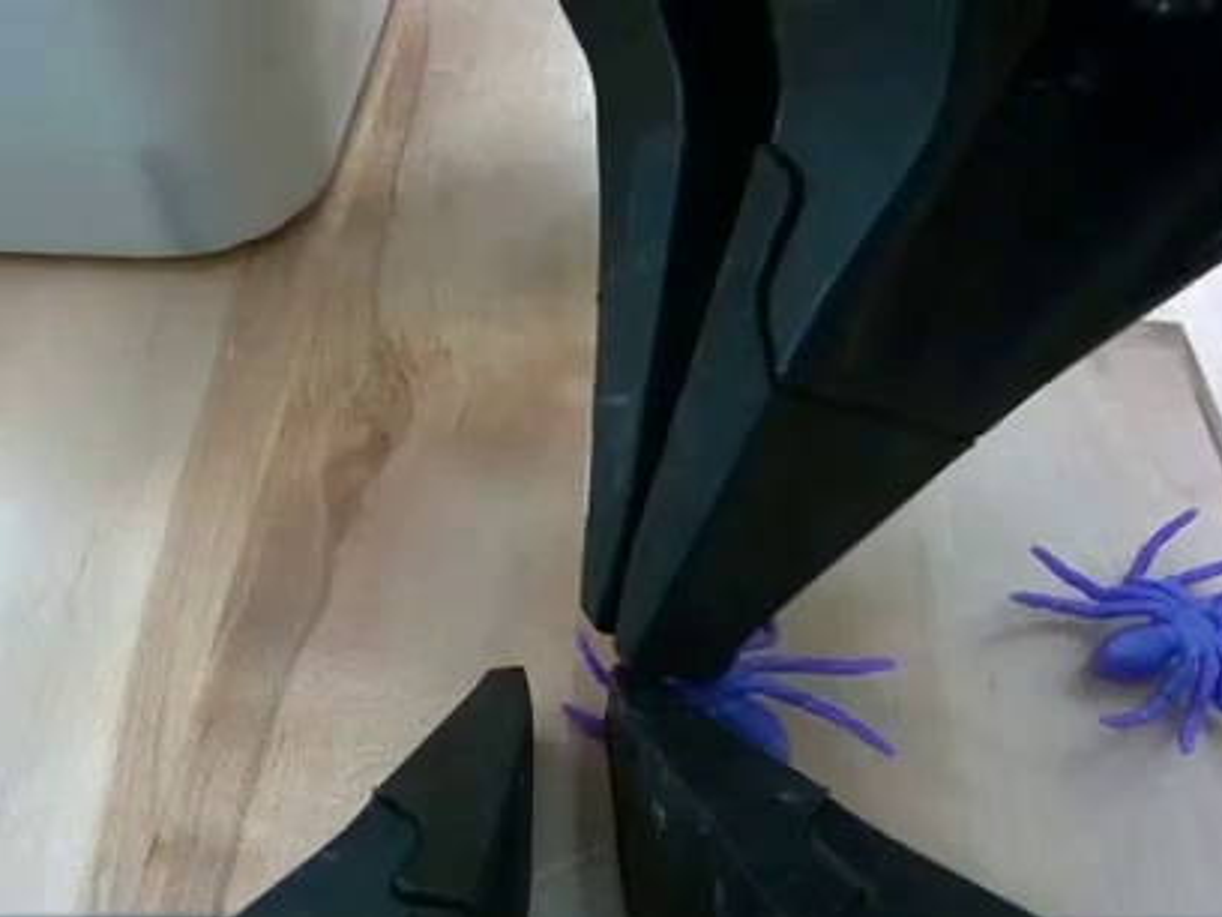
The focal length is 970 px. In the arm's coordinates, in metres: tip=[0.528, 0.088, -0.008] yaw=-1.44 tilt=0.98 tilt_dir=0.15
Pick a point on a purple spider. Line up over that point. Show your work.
Purple spider: pixel (1184, 645)
Spot straight below the gripper: (574, 726)
Error right in the image ≈ 0.070 m
Error up in the image ≈ 0.007 m
Image right, in the arm's axes = (cos(yaw), sin(yaw)) = (cos(-1.44), sin(-1.44)) = (0.130, -0.991)
Image up, in the arm's axes = (-sin(yaw), cos(yaw)) = (0.991, 0.130)
Move = error right × image right + error up × image up = 0.070 × (0.130, -0.991) + 0.007 × (0.991, 0.130) = (0.016, -0.068) m
Target = tip + move = (0.528, 0.088) + (0.016, -0.068) = (0.544, 0.020) m
Distance to move = √(0.016² + (-0.068)²) = 0.070 m
Lined up before the move (within 0.02 m)? 0.070 ≥ 0.02, so no
